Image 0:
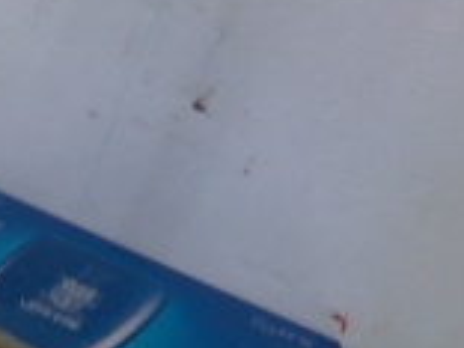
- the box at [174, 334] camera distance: 26 cm
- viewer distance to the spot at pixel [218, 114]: 34 cm
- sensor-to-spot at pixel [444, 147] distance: 34 cm
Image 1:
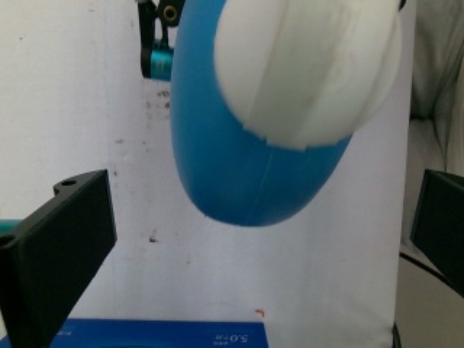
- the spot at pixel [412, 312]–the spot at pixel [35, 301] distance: 127 cm
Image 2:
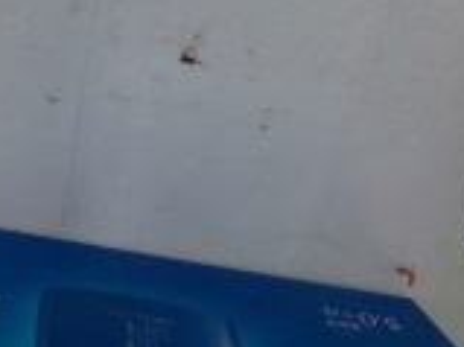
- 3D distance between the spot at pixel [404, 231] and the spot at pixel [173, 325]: 12 cm
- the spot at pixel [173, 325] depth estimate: 22 cm
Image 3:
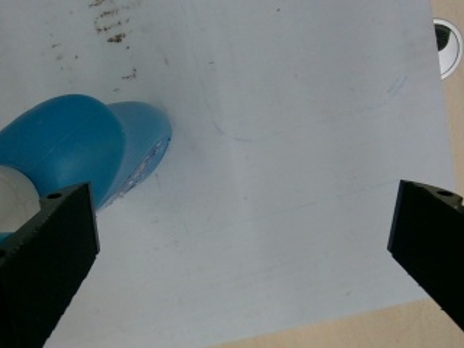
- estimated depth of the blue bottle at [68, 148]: 12 cm
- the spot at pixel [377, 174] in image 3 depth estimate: 30 cm
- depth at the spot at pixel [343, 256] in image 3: 32 cm
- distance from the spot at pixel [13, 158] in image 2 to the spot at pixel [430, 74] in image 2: 18 cm
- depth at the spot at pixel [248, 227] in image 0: 35 cm
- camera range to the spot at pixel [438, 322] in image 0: 35 cm
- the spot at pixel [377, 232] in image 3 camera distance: 31 cm
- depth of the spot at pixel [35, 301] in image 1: 6 cm
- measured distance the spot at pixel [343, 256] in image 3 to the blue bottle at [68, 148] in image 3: 28 cm
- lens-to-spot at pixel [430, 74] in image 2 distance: 28 cm
